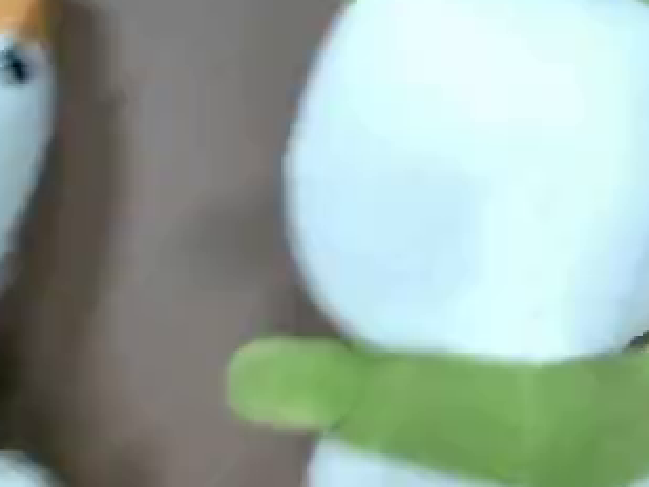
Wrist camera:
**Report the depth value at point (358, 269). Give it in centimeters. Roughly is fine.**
approx. 23cm

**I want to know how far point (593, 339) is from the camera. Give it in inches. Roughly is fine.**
approx. 8in

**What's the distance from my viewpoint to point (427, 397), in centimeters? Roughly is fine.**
approx. 22cm

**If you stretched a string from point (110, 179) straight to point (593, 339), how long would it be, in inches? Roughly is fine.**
approx. 7in

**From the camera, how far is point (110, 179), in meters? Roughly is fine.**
approx. 0.30m

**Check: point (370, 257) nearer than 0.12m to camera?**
no

